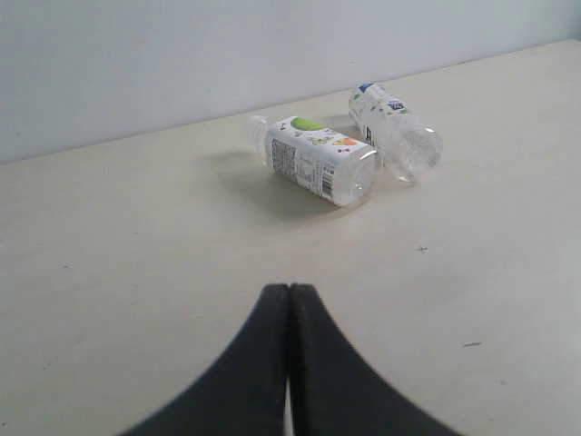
Quick one: how much further out is pixel (83, 143) than pixel (14, 306)? I need it in cm. Roughly is fine. Reply in plain English.
24 centimeters.
Quick one: how much further out is pixel (366, 234) than pixel (176, 347)? I need it in cm. Roughly is fine. Reply in plain English.
10 centimeters.
Quick one: how much further out is pixel (394, 216) than pixel (43, 383)? I need it in cm. Roughly is fine. Reply in plain English.
14 centimeters.
Estimate how far pixel (366, 234) lies from pixel (176, 347) in the physical scene. I need it in cm. Roughly is fine. Reply in plain English.
They're about 20 centimeters apart.
What depth would a depth sensor at the camera report for pixel (239, 377)? I need it in cm. Roughly is fine. Reply in plain English.
It's about 7 centimeters away.
